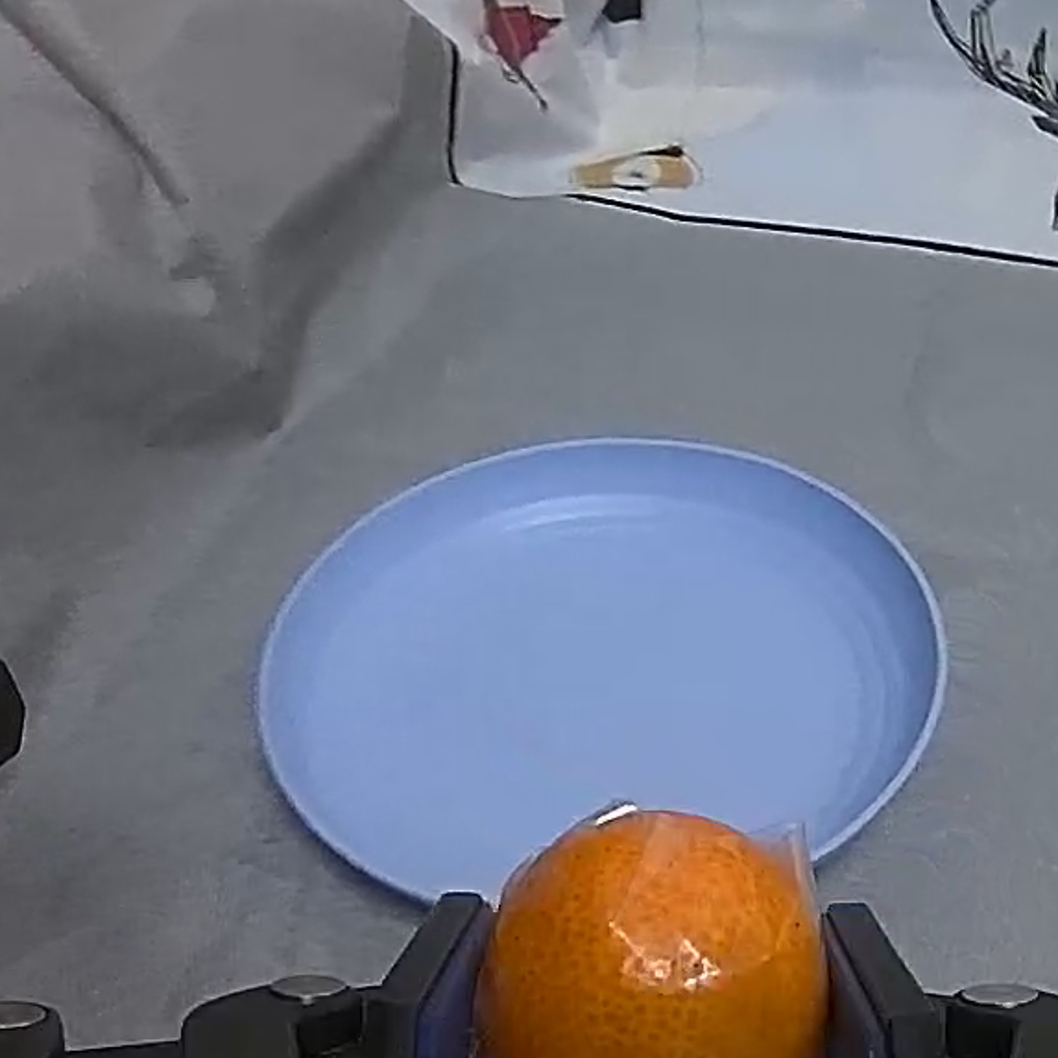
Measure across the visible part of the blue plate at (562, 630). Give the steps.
Actual size ≈ 19.8 cm
Edge pixels: (257, 699), (941, 622)
Apparent size = √((941 − 257)² + (699 − 622)²) = 688 px
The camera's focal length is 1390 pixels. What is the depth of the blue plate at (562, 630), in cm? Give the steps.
Depth = focal length × actual size ÷ apparent size = 1390 × 19.8 ÷ 688 = 40.0 cm
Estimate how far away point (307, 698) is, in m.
0.399
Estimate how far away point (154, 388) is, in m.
0.463
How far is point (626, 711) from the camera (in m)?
0.399
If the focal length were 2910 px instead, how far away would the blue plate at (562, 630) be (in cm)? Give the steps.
Depth = focal length × actual size ÷ apparent size = 2910 × 19.8 ÷ 688 = 83.7 cm
